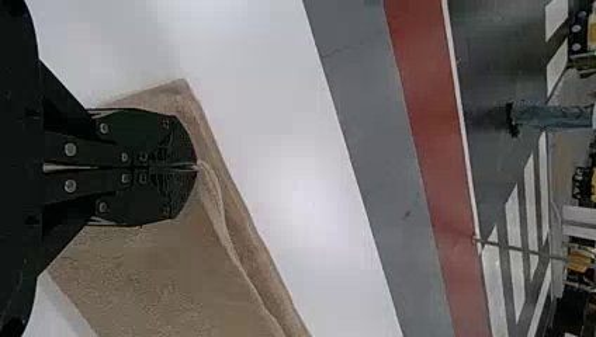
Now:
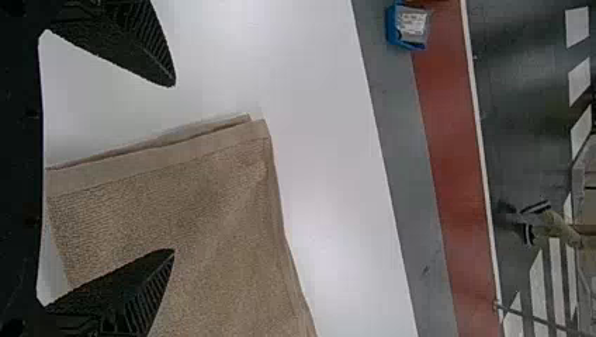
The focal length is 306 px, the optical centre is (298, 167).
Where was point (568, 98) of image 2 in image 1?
[545, 32]
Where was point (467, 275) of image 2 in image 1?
[447, 215]
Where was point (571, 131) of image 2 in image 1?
[547, 66]
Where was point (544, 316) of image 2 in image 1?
[519, 244]
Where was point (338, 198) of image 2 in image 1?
[293, 154]
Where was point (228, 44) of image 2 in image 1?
[168, 21]
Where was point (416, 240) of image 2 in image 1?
[397, 187]
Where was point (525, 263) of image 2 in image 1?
[501, 199]
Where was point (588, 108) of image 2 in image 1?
[564, 42]
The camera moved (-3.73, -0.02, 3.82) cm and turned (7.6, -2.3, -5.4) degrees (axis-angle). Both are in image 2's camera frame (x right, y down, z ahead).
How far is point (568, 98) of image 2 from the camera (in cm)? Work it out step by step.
Same point in image 1: (545, 32)
Lens distortion: small
Corrected for the turn = (545, 32) rotated by (-7.6, 2.3, 5.4) degrees = (564, 98)
Shift in x = 564 - 568 = -4 px, too small to triangulate
Depth ≈ 487.6 cm
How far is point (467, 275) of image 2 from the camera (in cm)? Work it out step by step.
Same point in image 1: (447, 215)
Lens distortion: small
Corrected for the turn = (447, 215) rotated by (-7.6, 2.3, 5.4) degrees = (460, 275)
Shift in x = 460 - 467 = -7 px, too small to triangulate
Depth ≈ 251.4 cm
